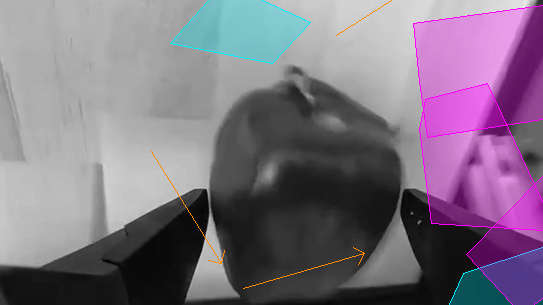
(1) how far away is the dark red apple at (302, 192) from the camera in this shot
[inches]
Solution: 3.4 inches
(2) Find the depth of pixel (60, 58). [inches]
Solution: 4.6 inches
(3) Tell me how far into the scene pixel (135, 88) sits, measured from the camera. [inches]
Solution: 4.9 inches
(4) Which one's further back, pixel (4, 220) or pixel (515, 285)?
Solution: pixel (4, 220)
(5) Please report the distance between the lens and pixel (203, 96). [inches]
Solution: 5.2 inches
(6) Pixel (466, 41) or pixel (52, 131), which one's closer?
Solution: pixel (52, 131)
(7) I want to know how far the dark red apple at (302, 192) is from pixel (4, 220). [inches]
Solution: 5.4 inches
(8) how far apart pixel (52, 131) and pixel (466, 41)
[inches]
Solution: 7.5 inches
